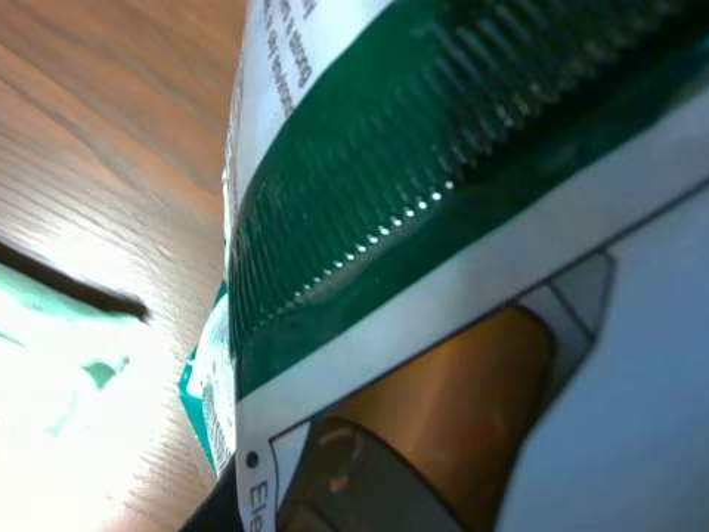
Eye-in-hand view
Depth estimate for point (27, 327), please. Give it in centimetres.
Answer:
about 23.7 cm
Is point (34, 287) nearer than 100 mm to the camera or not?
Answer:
nope
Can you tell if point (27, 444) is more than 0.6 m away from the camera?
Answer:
nope
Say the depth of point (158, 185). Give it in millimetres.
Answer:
about 229 mm
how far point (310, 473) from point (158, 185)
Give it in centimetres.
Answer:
about 20.0 cm
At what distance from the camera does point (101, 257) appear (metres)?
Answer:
about 0.234 m
